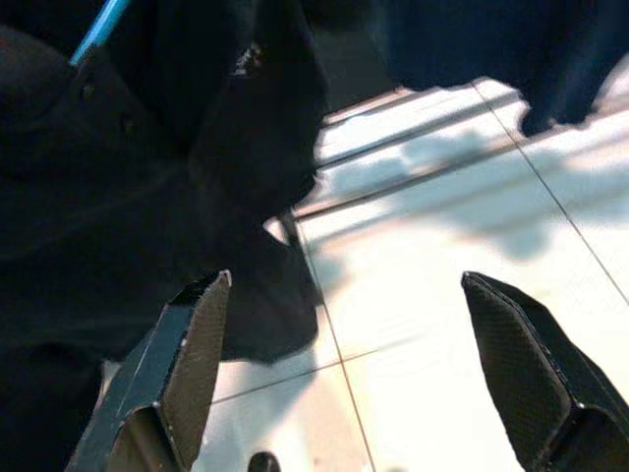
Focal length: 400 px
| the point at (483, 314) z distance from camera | 10.1 cm |
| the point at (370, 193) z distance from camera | 95.9 cm |
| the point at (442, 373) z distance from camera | 74.1 cm |
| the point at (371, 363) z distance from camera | 78.6 cm |
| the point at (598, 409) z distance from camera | 6.4 cm |
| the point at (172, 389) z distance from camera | 7.0 cm |
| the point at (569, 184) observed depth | 83.6 cm |
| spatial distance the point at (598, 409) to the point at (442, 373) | 74.2 cm |
